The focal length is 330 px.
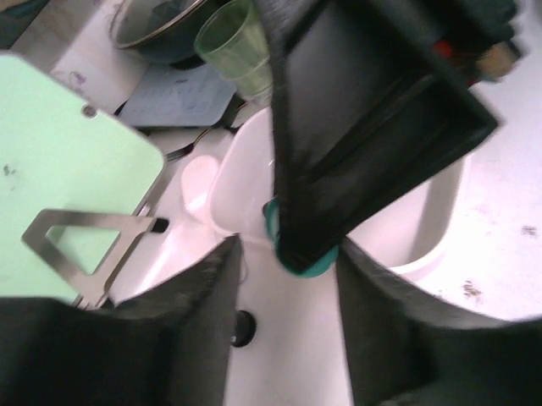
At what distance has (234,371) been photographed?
322 millimetres

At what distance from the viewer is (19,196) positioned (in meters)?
0.399

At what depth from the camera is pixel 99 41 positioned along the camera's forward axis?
583 millimetres

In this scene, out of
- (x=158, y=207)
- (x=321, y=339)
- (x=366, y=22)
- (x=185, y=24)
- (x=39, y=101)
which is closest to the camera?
(x=366, y=22)

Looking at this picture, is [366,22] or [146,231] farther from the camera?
[146,231]

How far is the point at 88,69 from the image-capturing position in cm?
57.7

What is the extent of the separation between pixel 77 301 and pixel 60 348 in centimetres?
45.8

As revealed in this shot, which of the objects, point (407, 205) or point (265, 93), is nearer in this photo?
point (407, 205)

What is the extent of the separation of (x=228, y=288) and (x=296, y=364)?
0.213 meters

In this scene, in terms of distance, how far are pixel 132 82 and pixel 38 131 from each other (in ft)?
0.913

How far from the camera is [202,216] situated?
1.371 ft

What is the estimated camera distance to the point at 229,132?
503 millimetres

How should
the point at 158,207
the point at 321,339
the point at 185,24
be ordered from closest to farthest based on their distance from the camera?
1. the point at 321,339
2. the point at 185,24
3. the point at 158,207

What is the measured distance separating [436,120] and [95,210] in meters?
0.435

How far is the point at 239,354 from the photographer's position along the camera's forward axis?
328 mm

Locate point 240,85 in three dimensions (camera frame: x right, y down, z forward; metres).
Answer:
(-0.038, -0.149, 0.413)

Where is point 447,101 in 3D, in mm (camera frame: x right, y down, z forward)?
(47, -28, 88)

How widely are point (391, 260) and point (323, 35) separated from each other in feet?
0.814

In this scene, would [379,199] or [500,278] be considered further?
[500,278]

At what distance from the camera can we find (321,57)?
90 millimetres

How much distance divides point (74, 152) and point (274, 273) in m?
0.298

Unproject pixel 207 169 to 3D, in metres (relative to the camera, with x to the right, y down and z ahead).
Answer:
(-0.083, -0.045, 0.426)

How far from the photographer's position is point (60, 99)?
412 mm
